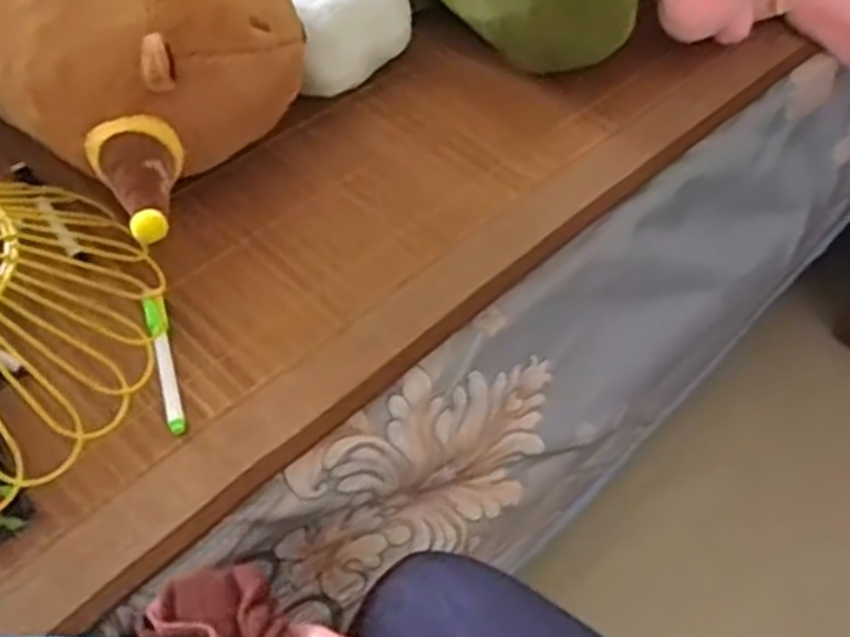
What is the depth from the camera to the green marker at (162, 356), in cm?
58.8
